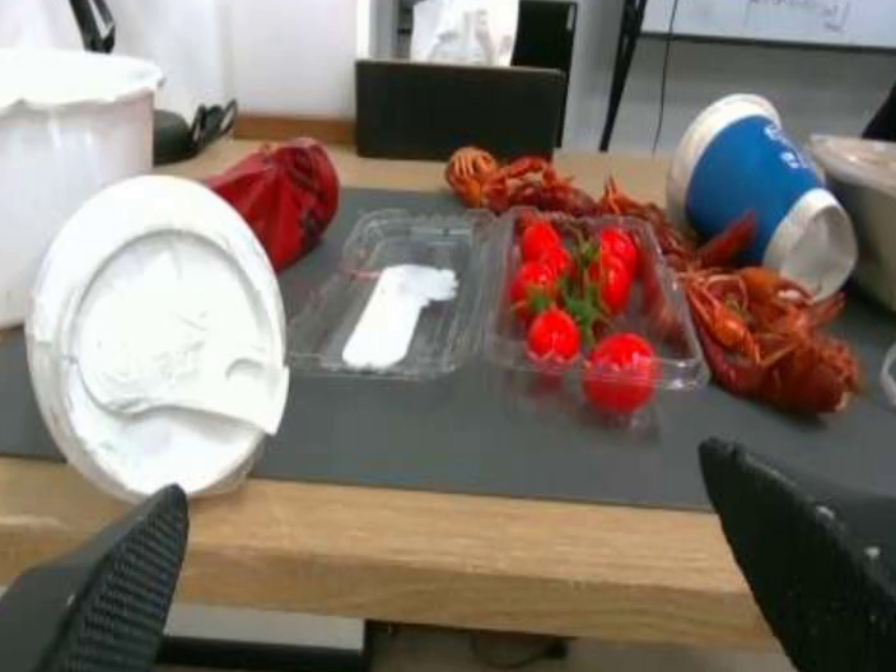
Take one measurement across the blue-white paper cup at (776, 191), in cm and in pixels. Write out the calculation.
Actual size ~ 12.3 cm
Opposite edges: (681, 141), (852, 231)
Size in the image = sqrt((852 - 681)**2 + (231 - 141)**2) = 193 px
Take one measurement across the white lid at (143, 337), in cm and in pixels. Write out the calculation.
Actual size ~ 8.3 cm
Opposite edges: (28, 347), (284, 326)
Size in the image = sqrt((284 - 28)**2 + (347 - 326)**2) = 257 px
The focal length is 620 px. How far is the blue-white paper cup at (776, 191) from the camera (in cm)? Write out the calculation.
Distance = focal length * actual size / size in the image = 620 * 12.3 / 193 = 39.5 cm
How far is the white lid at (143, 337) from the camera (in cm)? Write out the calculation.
Distance = focal length * actual size / size in the image = 620 * 8.3 / 257 = 20.0 cm
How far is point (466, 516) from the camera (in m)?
0.237
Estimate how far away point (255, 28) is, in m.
0.739
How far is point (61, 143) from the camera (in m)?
0.317
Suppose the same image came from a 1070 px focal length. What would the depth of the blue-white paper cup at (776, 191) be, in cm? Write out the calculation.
Distance = focal length * actual size / size in the image = 1070 * 12.3 / 193 = 68.2 cm
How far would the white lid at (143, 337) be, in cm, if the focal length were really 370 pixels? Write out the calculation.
Distance = focal length * actual size / size in the image = 370 * 8.3 / 257 = 11.9 cm
